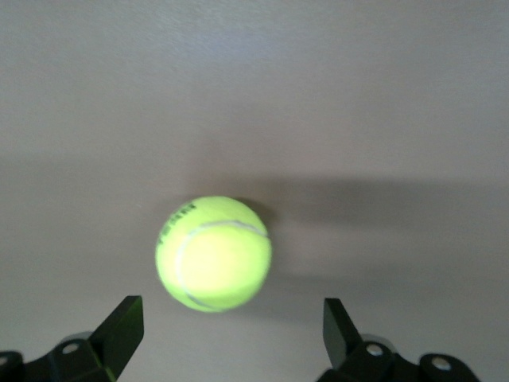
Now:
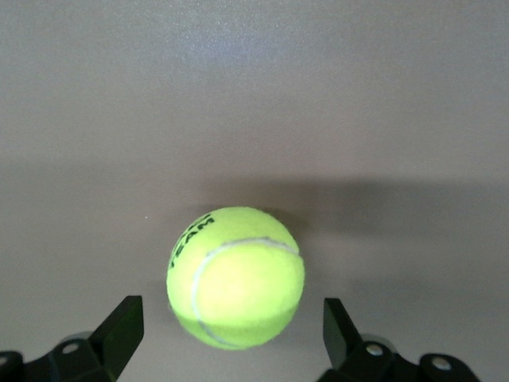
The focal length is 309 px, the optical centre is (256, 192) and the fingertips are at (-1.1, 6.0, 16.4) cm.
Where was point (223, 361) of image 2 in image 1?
[206, 330]
